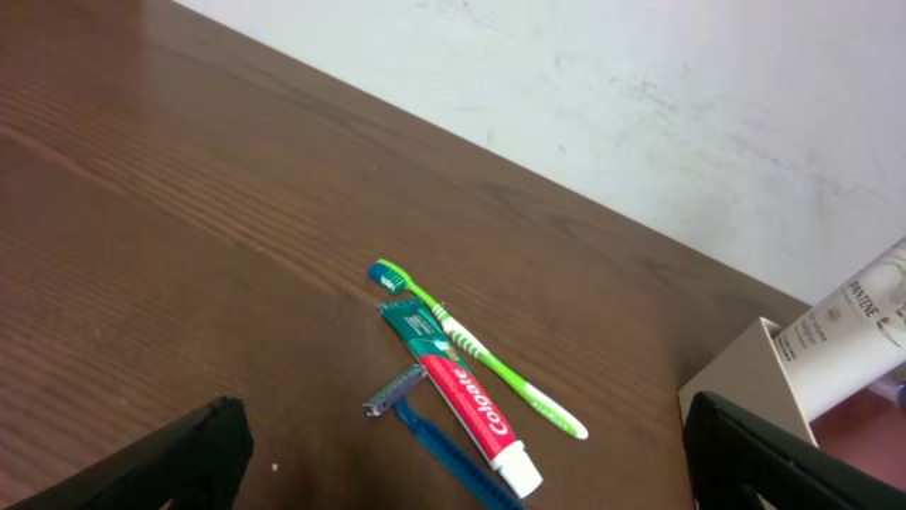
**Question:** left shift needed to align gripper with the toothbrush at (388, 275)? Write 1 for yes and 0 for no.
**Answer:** 1

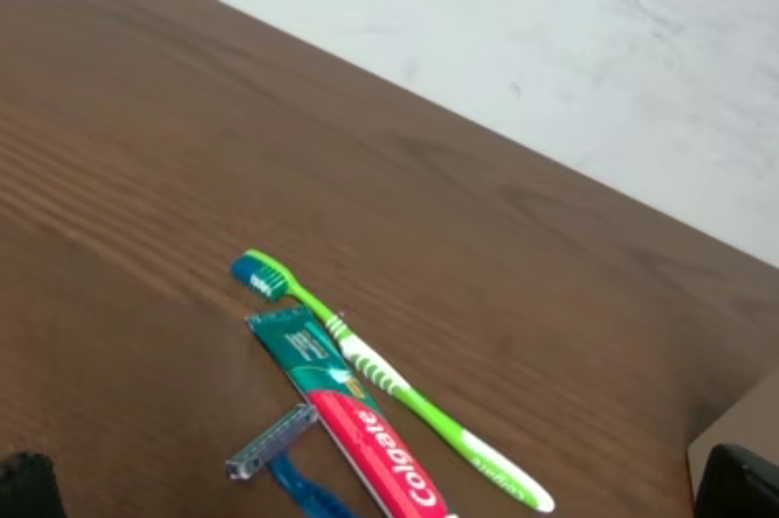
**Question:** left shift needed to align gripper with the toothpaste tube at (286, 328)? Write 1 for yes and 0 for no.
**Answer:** 1

